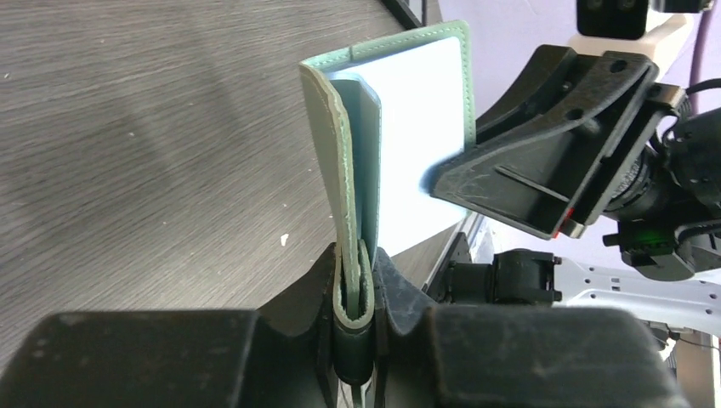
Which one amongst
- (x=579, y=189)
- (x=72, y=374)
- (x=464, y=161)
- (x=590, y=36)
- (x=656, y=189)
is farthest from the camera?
(x=656, y=189)

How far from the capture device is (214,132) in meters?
0.249

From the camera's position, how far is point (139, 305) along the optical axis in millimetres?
202

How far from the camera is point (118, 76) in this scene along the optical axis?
200 mm

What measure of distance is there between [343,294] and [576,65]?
196mm

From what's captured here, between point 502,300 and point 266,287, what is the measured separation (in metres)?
0.333

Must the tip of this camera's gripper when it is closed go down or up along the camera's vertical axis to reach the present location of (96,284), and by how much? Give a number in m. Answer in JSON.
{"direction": "down", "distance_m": 0.022}

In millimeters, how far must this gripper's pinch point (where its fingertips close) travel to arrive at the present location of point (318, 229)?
184

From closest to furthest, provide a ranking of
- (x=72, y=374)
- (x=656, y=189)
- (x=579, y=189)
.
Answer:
1. (x=72, y=374)
2. (x=579, y=189)
3. (x=656, y=189)

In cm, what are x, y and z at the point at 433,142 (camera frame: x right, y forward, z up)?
(3.2, 16.4, 2.8)

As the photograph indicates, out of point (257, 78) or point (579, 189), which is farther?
point (257, 78)

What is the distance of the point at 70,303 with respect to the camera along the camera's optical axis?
0.577 feet

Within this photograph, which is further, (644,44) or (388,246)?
(644,44)

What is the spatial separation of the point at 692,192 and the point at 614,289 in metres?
0.248

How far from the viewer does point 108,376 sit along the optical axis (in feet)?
0.100

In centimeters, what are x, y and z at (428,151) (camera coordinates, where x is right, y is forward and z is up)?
(3.1, 16.5, 2.4)

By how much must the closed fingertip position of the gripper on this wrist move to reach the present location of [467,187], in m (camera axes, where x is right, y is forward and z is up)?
(0.054, 0.026, 0.027)

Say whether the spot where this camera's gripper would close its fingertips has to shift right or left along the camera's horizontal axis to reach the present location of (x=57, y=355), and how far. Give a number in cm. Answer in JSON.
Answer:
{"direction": "left", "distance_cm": 2.3}

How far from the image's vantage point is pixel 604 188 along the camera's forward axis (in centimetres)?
19.5

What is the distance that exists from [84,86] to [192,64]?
2.67 inches

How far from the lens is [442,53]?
149 millimetres

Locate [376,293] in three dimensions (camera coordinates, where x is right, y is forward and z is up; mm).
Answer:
(4, 92, -22)

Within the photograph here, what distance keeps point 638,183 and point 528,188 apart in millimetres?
93

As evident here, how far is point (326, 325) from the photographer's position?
79 millimetres

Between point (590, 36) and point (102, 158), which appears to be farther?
point (590, 36)

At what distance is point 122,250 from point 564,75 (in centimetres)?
26.3

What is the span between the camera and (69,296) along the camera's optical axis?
0.576 feet
